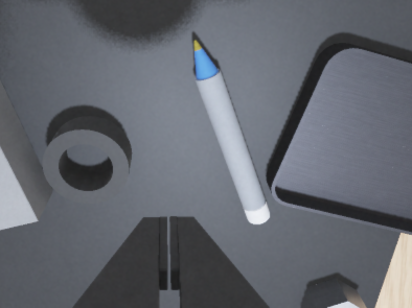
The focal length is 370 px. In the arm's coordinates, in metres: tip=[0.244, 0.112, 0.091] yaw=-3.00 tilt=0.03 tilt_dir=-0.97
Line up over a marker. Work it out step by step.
Marker: at (229, 137)
Going straight down, the gripper lands at: (169, 102)
Error right in the image ≈ 0.035 m
Error up in the image ≈ -0.016 m
Image right, in the arm's axes = (cos(yaw), sin(yaw)) = (cos(-3.00), sin(-3.00)) = (-0.990, -0.141)
Image up, in the arm's axes = (-sin(yaw), cos(yaw)) = (0.141, -0.990)
Move = error right * image right + error up * image up = 0.035 * (-0.990, -0.141) + (-0.016) * (0.141, -0.990) = (-0.037, 0.011) m
Target = tip + move = (0.244, 0.112) + (-0.037, 0.011) = (0.207, 0.123) m
Length of the move = sqrt((-0.037)^2 + 0.011^2) = 0.039 m
Lined up to begin with (within 0.02 m)? 0.039 >= 0.02, so no
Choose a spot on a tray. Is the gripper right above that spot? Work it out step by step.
Tray: at (363, 142)
Going straight down, the gripper lands at: (169, 102)
Error right in the image ≈ 0.120 m
Error up in the image ≈ -0.026 m
Image right, in the arm's axes = (cos(yaw), sin(yaw)) = (cos(-3.00), sin(-3.00)) = (-0.990, -0.141)
Image up, in the arm's axes = (-sin(yaw), cos(yaw)) = (0.141, -0.990)
Move = error right * image right + error up * image up = 0.120 * (-0.990, -0.141) + (-0.026) * (0.141, -0.990) = (-0.122, 0.009) m
Target = tip + move = (0.244, 0.112) + (-0.122, 0.009) = (0.122, 0.121) m
Length of the move = sqrt((-0.122)^2 + 0.009^2) = 0.122 m
Lined up (within 0.02 m)? 0.122 >= 0.02, so no
